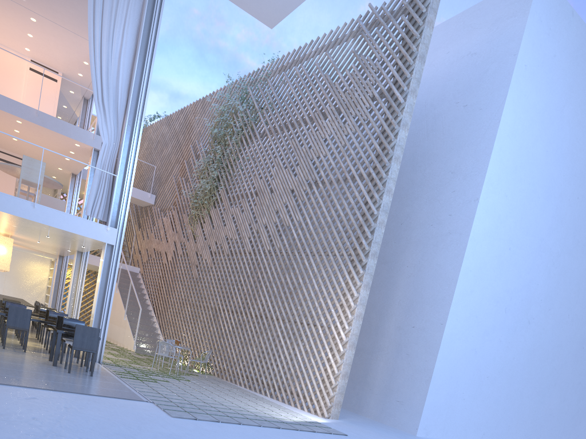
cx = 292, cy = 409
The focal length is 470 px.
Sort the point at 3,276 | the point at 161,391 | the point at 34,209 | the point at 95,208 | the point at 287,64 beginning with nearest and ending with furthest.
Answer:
the point at 161,391 → the point at 34,209 → the point at 95,208 → the point at 287,64 → the point at 3,276

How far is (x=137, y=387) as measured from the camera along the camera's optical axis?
4.01m

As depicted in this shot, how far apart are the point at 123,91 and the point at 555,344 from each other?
5756mm

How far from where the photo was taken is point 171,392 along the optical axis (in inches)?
162

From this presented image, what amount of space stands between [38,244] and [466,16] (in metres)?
6.13

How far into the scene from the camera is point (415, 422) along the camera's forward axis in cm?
508

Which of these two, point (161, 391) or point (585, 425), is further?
point (585, 425)

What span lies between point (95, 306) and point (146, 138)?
240 inches

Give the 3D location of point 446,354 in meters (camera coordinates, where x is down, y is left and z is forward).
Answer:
(-0.57, -1.63, 5.01)

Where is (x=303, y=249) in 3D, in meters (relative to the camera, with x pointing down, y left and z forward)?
(-1.80, -0.12, 5.32)

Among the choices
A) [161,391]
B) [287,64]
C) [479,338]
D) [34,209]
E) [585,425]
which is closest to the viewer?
[161,391]

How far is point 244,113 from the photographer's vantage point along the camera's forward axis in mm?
6417

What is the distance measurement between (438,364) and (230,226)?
3474mm

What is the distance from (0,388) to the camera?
2868 millimetres

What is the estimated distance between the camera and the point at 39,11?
5.46 m

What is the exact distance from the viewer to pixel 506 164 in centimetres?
482

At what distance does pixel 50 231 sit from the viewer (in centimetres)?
488

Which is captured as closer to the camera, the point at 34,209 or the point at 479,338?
the point at 34,209

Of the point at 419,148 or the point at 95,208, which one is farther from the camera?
the point at 419,148

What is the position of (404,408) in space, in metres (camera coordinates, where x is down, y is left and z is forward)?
(0.00, -1.24, 5.23)

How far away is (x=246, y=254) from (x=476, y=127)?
2915 mm

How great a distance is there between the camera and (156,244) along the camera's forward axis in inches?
324

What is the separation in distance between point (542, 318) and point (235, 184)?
4.37 meters
